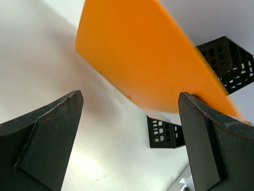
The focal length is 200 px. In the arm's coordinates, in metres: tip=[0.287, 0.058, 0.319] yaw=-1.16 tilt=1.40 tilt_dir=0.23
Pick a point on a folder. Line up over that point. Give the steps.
Folder: pixel (136, 47)
Where the gripper would land: (4, 132)
Gap right in the image ≈ 0.043 m
Gap up in the image ≈ 0.078 m
Image right, in the arm's axes = (cos(yaw), sin(yaw)) = (cos(-1.16), sin(-1.16)) = (0.399, -0.917)
Image up, in the arm's axes = (-sin(yaw), cos(yaw)) = (0.917, 0.399)
Move = gap right * image right + gap up * image up = 0.043 * (0.399, -0.917) + 0.078 * (0.917, 0.399) = (0.089, -0.008) m
New position = tip + move = (0.287, 0.058) + (0.089, -0.008) = (0.376, 0.050) m
Length of the move = sqrt(0.089^2 + (-0.008)^2) = 0.089 m
Lined up already (within 0.02 m)? 0.089 >= 0.02, so no
